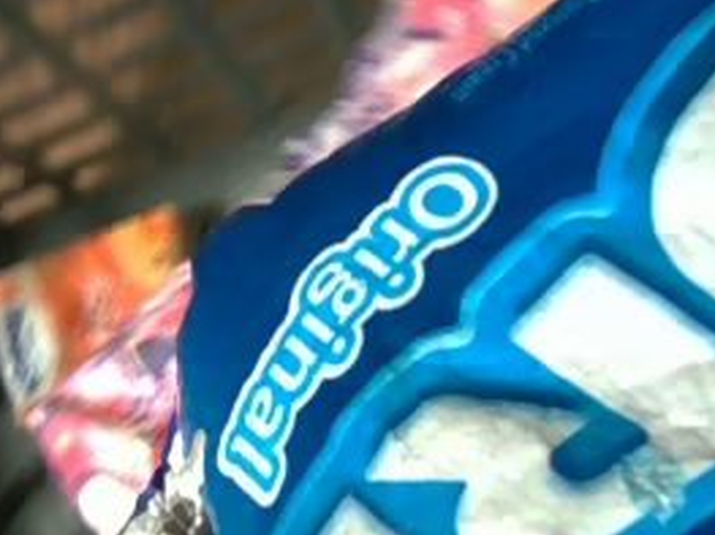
Which has the larger distance to the camera, the point at (501, 313) or the point at (17, 286)? -> point at (17, 286)
Taking 34 cm as the threshold, is the point at (101, 42) beyond it from the camera? Yes or no? -> No.
How much distance separates the camera from the point at (468, 329) in cm? Number only. -> 7.2
Of the two, the point at (523, 237) and the point at (66, 104), which is closest to the camera? -> point at (523, 237)
depth of the point at (615, 378)
I need it in cm. Number only. -> 6.9
Between the point at (101, 42) and the point at (66, 104), how far is it in cm? Number only. -> 3.2
